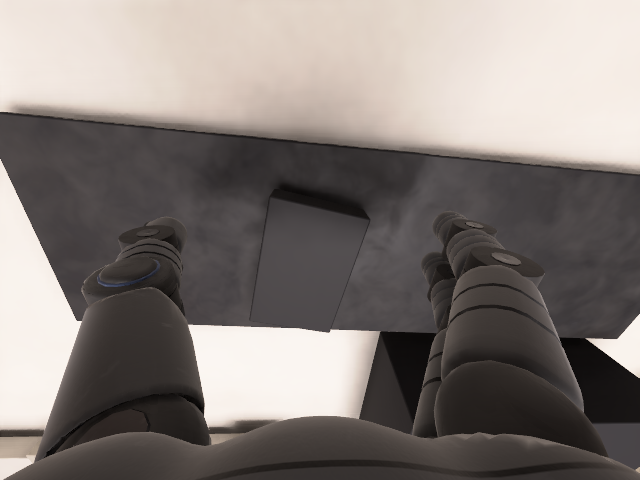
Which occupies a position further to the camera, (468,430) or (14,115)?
(14,115)

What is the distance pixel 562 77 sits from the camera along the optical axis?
20.8cm

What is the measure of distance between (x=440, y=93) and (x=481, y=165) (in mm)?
77

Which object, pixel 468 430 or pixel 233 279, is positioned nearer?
pixel 468 430

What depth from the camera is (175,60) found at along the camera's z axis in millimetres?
191

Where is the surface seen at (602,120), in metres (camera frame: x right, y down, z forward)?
(0.279, -0.118, 0.225)

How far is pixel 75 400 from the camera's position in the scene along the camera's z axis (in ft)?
0.151

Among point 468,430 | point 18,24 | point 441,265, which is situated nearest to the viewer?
point 468,430

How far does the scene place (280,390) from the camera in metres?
0.381

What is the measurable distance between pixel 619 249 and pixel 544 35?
0.248m

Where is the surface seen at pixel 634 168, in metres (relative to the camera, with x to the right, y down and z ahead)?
(0.341, -0.077, 0.247)

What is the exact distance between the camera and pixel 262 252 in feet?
0.685

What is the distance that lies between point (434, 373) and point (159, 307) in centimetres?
9.5

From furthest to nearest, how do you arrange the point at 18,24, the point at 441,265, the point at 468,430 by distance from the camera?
the point at 18,24, the point at 441,265, the point at 468,430

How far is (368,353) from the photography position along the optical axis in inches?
13.88

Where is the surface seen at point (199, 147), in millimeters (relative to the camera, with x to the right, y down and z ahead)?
(-104, -80, 197)

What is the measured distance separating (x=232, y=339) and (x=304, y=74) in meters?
0.334

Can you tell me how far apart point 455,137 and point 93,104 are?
33.5 centimetres

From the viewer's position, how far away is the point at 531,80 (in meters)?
0.208

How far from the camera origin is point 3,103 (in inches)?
7.79

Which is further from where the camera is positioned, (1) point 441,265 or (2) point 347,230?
(2) point 347,230

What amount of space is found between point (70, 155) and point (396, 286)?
0.337m

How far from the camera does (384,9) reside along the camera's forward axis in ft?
0.599
